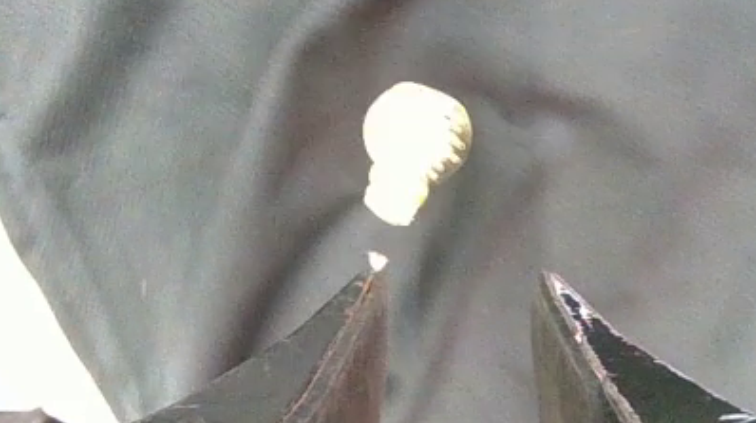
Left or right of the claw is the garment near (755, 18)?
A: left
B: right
B
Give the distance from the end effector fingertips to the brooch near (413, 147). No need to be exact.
4 centimetres
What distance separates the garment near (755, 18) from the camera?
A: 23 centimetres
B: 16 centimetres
B
